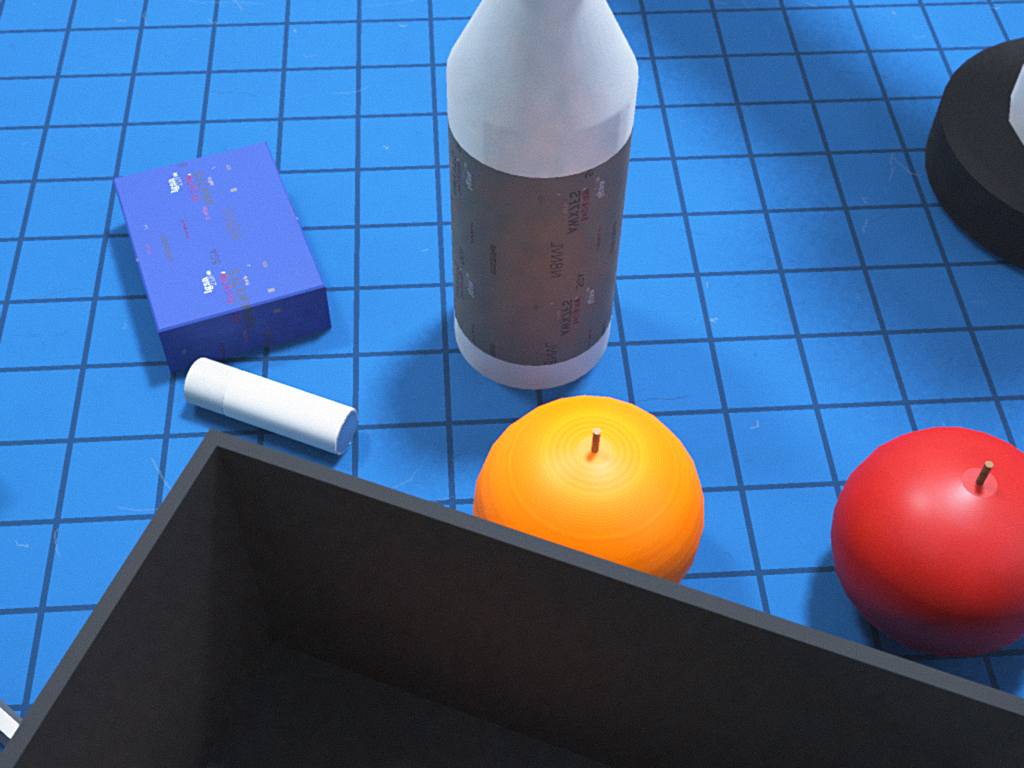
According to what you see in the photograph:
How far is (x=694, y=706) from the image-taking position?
36.6 cm

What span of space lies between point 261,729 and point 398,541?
11.1 centimetres

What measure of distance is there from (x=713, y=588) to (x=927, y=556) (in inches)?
3.35

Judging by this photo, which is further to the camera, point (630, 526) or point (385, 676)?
point (385, 676)

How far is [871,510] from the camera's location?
0.417m

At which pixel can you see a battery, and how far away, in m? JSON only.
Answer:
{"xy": [270, 405], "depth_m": 0.489}

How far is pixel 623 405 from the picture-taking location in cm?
43.3

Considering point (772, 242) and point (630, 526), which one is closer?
point (630, 526)

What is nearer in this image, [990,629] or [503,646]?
[503,646]

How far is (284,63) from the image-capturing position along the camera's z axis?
25.08 inches

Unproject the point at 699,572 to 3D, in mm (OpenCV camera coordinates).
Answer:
(67, 67, 467)

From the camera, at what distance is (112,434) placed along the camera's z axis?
501 mm

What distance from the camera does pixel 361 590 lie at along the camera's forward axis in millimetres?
388

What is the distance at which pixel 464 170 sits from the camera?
442 millimetres

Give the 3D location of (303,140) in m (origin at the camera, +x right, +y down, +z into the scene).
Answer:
(-0.096, -0.112, 0.603)

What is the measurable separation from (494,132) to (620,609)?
0.533ft

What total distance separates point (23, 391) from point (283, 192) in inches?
5.15

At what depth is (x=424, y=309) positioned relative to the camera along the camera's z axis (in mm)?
541
